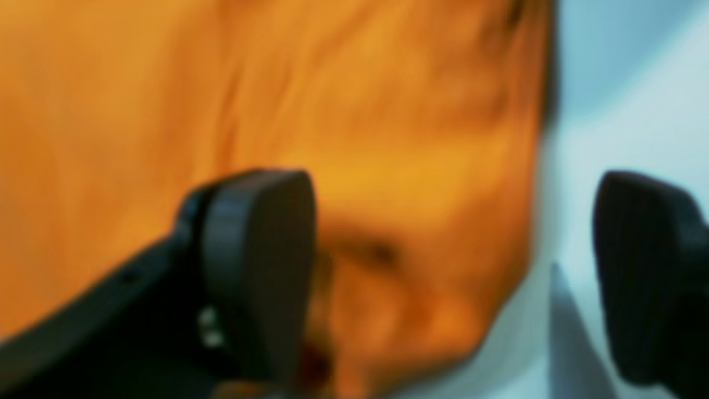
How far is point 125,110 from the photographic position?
0.24 meters

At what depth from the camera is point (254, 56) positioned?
215mm

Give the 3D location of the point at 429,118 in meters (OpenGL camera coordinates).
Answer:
(0.026, 0.027, -0.174)

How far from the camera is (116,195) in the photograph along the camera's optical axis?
247 millimetres

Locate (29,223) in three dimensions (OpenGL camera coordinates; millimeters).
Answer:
(-154, -13, -277)

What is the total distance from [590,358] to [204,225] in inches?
4.87

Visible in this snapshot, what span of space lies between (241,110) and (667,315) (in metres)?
0.18

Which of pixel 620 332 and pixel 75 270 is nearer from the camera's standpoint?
pixel 620 332

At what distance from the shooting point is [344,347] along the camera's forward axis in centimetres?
18.5

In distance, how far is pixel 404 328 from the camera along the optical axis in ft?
0.57

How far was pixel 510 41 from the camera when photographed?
6.37 inches

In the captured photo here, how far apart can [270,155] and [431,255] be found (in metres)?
0.08

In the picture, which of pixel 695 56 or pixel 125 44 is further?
pixel 125 44

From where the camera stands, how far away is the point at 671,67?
0.462 feet

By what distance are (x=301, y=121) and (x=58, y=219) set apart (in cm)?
13.9

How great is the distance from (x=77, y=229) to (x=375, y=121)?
158mm

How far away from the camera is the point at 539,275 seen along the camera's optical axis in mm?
156

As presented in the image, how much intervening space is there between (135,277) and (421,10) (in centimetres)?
13.4

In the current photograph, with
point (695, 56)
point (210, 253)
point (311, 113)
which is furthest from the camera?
point (311, 113)

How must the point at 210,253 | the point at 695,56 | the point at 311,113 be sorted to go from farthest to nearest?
1. the point at 311,113
2. the point at 695,56
3. the point at 210,253

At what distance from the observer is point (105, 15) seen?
256 millimetres

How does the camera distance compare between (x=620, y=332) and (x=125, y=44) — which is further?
(x=125, y=44)

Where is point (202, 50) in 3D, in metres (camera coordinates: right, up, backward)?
(-0.060, 0.060, -0.226)
